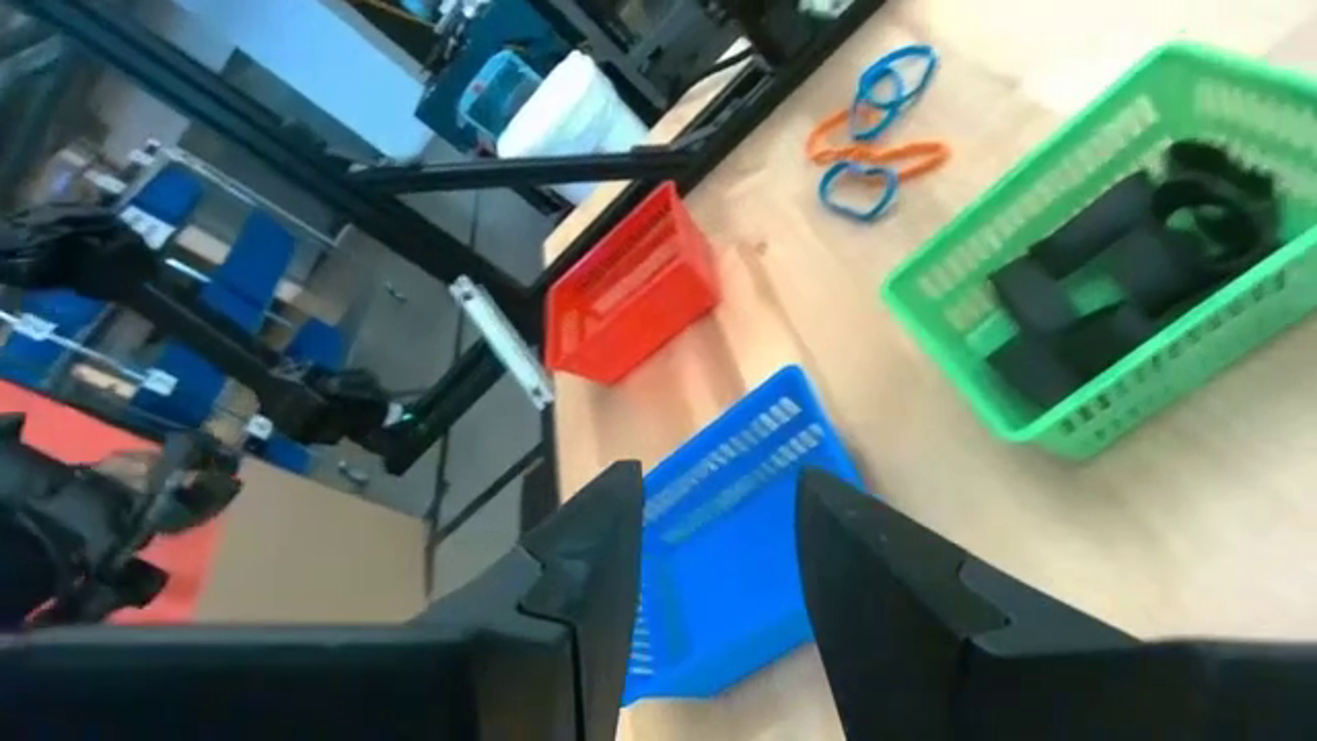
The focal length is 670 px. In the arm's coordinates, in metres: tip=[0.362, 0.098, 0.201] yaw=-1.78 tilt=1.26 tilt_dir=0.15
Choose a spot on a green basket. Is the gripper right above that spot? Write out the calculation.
Green basket: at (1200, 93)
Spot straight below the gripper: (1163, 730)
Offset right in the image ~ 0.122 m
Offset up in the image ~ 0.203 m
Image right, in the arm's axes = (cos(yaw), sin(yaw)) = (cos(-1.78), sin(-1.78)) = (-0.208, -0.978)
Image up, in the arm's axes = (-sin(yaw), cos(yaw)) = (0.978, -0.208)
Move = offset right * image right + offset up * image up = 0.122 * (-0.208, -0.978) + 0.203 * (0.978, -0.208) = (0.173, -0.162) m
Goal = tip + move = (0.362, 0.098) + (0.173, -0.162) = (0.535, -0.064) m
Length of the move = sqrt(0.173**2 + (-0.162)**2) = 0.237 m
Lined up (within 0.02 m)? 0.237 >= 0.02, so no
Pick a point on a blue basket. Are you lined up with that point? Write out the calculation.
Blue basket: at (725, 573)
Spot straight below the gripper: (1163, 730)
Offset right in the image ~ -0.168 m
Offset up in the image ~ 0.109 m
Image right, in the arm's axes = (cos(yaw), sin(yaw)) = (cos(-1.78), sin(-1.78)) = (-0.208, -0.978)
Image up, in the arm's axes = (-sin(yaw), cos(yaw)) = (0.978, -0.208)
Move = offset right * image right + offset up * image up = -0.168 * (-0.208, -0.978) + 0.109 * (0.978, -0.208) = (0.142, 0.142) m
Goal = tip + move = (0.362, 0.098) + (0.142, 0.142) = (0.504, 0.240) m
Length of the move = sqrt(0.142**2 + 0.142**2) = 0.201 m
Lined up (within 0.02 m)? 0.201 >= 0.02, so no
